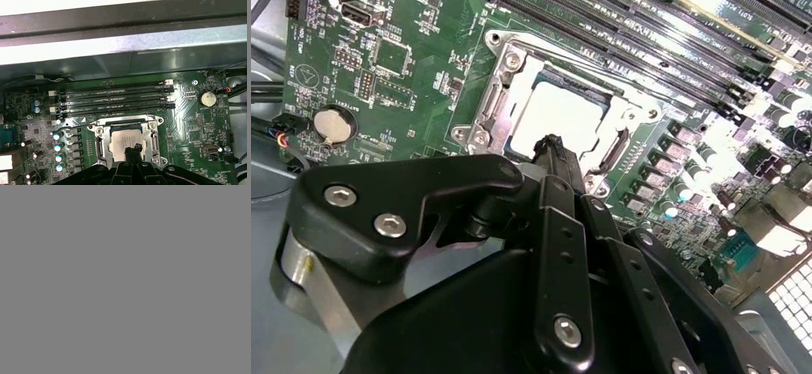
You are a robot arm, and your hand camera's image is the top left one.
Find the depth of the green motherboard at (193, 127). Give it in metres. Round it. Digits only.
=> 0.21
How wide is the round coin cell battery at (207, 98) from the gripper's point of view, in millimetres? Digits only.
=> 23
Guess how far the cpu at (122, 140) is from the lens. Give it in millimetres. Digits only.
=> 200
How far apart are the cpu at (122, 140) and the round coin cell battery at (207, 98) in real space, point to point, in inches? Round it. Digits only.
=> 5
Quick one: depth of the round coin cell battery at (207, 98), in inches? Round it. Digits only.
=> 8
